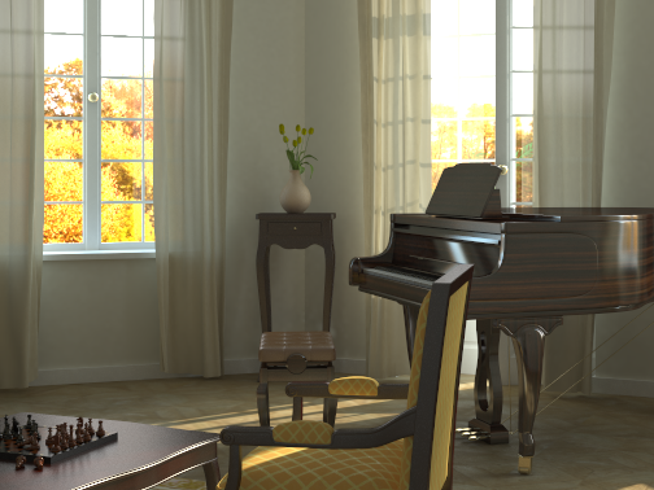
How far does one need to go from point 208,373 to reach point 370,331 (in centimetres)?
112

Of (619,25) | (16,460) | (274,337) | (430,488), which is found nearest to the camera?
(430,488)

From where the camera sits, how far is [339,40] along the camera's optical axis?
7.99m

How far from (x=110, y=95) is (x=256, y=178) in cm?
116

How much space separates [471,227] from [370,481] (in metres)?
2.58

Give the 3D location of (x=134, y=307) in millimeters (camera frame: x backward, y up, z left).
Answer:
(-7876, -419, 1293)

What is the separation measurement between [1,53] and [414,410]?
5.22m

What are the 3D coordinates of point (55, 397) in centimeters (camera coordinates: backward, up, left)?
(-730, -94, 168)

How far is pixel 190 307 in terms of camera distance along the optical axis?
7.83 m

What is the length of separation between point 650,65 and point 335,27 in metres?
2.23

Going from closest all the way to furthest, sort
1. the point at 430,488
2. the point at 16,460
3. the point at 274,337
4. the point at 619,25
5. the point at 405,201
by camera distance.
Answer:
the point at 430,488, the point at 16,460, the point at 274,337, the point at 619,25, the point at 405,201

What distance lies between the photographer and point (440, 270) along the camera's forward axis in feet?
19.2

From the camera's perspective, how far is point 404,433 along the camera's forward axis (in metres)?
2.99

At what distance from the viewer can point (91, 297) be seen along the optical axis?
25.5 ft

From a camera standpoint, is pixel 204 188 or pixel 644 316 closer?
pixel 644 316

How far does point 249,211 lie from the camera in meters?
8.07

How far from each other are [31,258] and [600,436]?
12.1ft

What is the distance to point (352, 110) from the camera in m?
7.97

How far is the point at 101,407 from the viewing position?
22.8 feet

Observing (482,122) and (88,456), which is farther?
(482,122)

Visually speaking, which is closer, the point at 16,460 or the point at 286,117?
the point at 16,460

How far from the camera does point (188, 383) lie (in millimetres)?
7749

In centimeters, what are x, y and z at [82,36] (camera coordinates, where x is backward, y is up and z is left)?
(-798, 144, 169)
